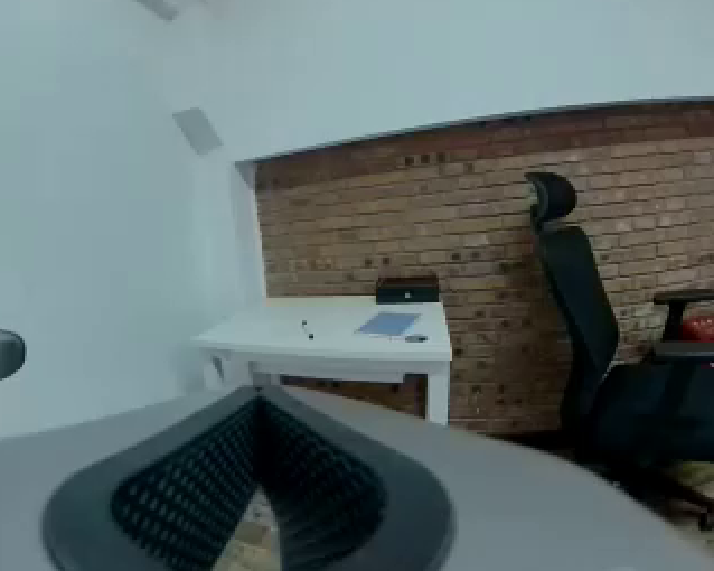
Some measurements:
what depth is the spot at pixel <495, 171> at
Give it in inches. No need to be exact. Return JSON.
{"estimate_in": 52}

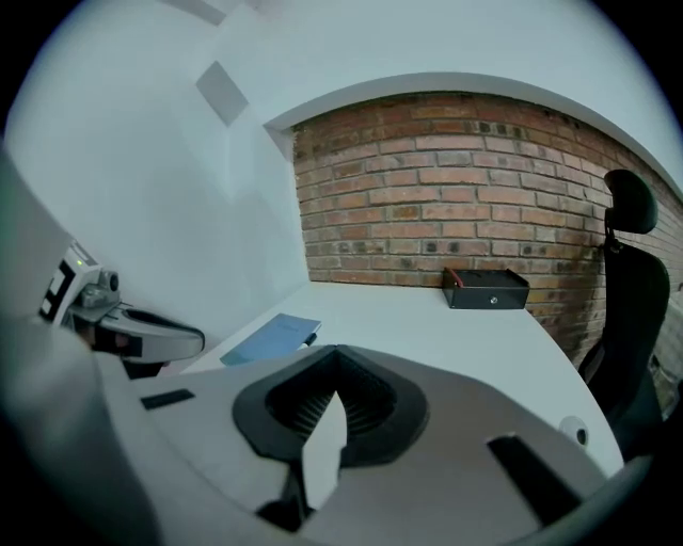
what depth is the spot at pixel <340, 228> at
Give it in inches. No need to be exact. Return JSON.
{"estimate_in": 24}

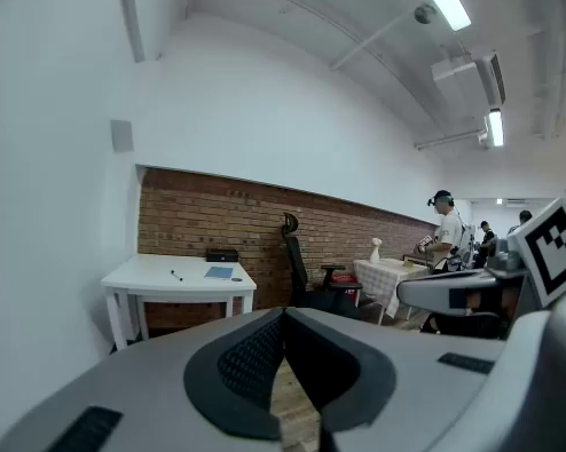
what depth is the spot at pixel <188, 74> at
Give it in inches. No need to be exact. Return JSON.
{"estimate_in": 40}

